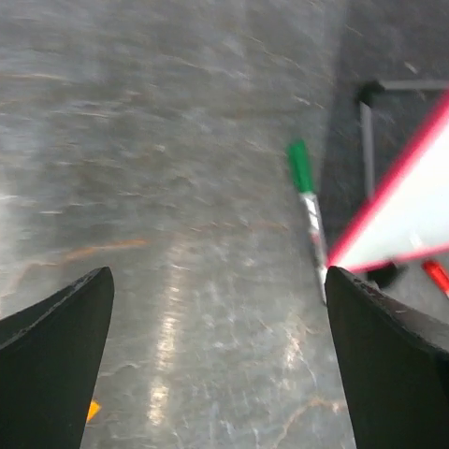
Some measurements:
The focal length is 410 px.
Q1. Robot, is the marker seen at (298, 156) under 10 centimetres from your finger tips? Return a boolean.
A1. False

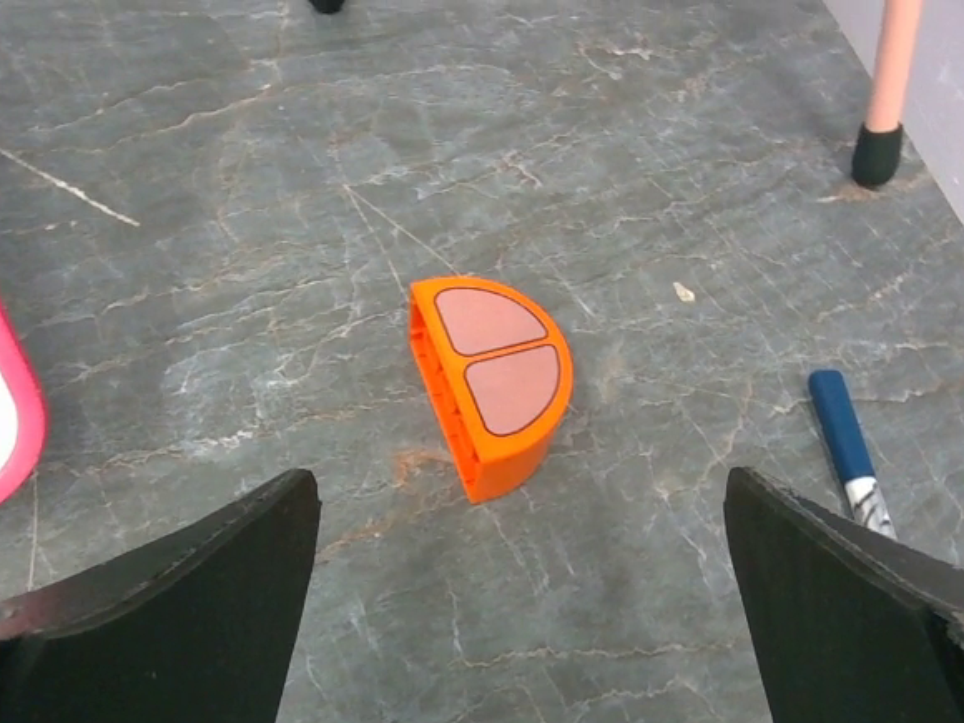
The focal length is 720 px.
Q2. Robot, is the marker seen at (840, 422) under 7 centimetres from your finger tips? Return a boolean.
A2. False

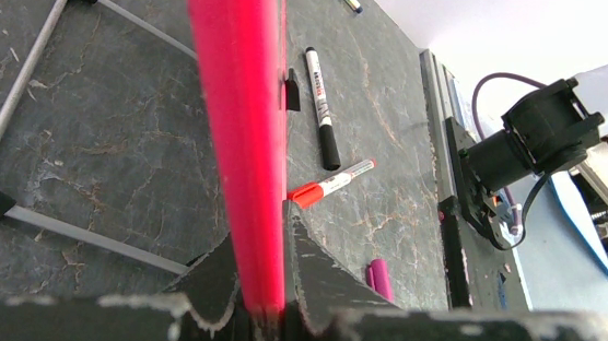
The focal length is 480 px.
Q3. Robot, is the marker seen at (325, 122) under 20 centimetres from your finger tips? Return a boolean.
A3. False

